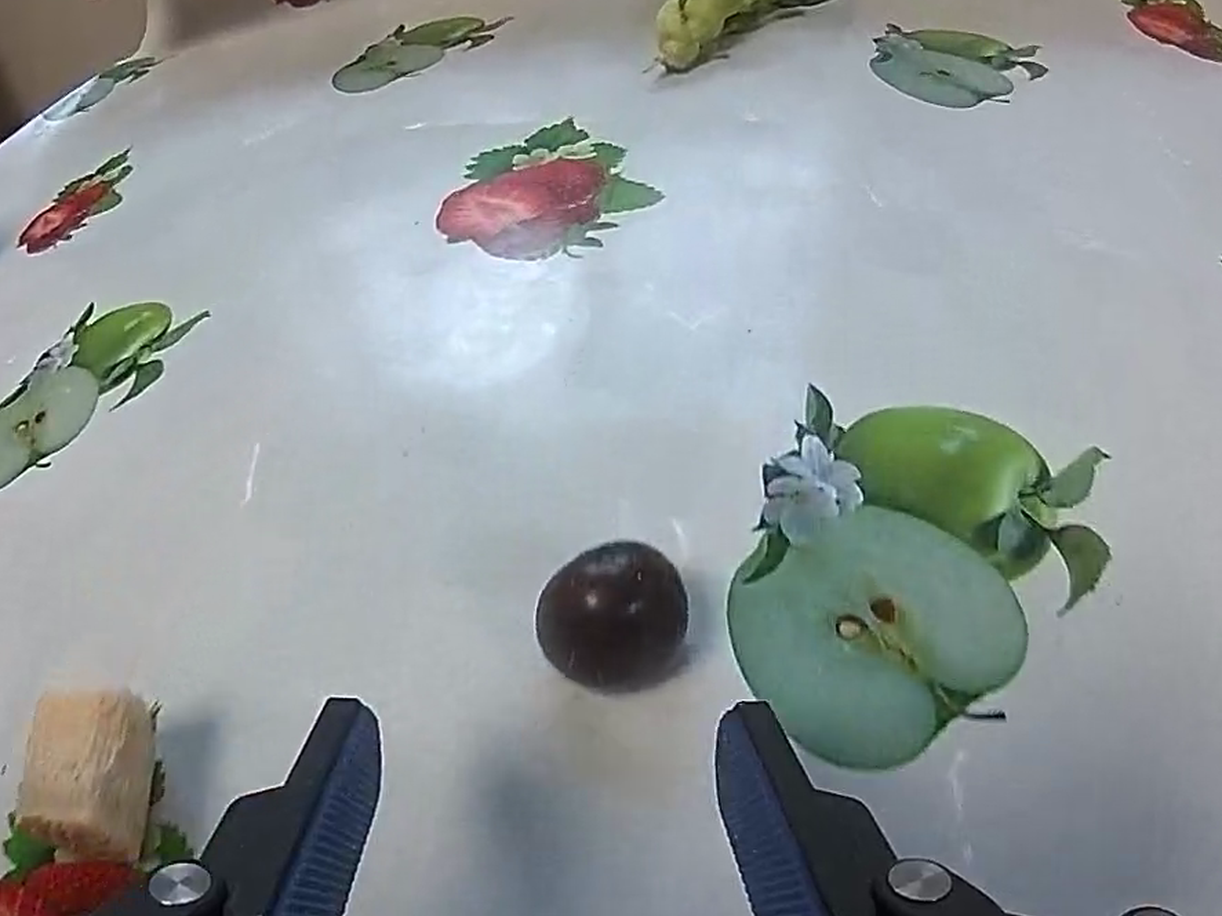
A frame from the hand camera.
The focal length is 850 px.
Question: Give me the range from the camera to the dark plum at (617, 607). Write numbers in words.
Answer: fourteen centimetres

Question: What does the dark plum at (617, 607) measure across? Write numbers in words.
Answer: three centimetres

